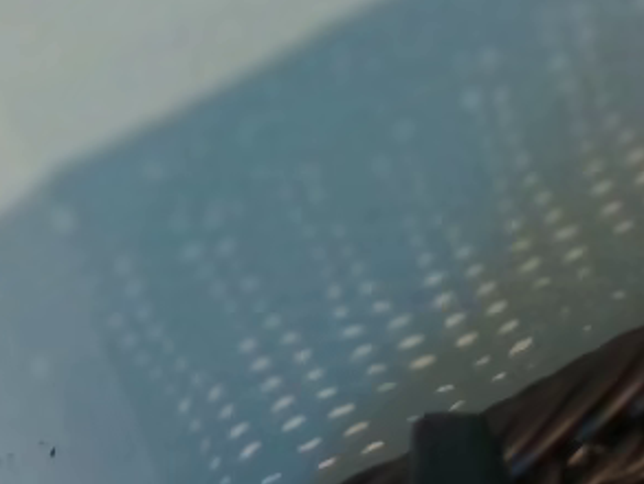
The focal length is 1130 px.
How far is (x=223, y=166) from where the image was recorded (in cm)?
22.7

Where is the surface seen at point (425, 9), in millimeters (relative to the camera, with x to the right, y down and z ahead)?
(21, -47, 227)

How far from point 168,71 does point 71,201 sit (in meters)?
0.032

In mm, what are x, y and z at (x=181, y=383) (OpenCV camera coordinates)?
(-28, 28, 233)

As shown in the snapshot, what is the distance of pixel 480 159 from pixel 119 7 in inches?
3.10

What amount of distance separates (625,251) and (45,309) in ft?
0.390

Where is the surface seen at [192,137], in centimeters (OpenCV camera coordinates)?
(-2.6, -2.1, 22.5)

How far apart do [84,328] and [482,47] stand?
0.098 m

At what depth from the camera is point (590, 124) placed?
235 millimetres

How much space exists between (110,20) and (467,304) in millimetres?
92

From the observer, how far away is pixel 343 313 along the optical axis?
0.235 m

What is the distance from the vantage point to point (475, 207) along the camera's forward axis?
0.234 meters

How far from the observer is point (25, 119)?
221 mm

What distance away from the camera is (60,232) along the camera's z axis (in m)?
0.225

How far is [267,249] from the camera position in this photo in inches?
9.08

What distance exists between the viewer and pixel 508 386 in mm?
241

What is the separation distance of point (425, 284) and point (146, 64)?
7.2 centimetres

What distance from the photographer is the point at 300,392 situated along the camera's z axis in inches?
9.29
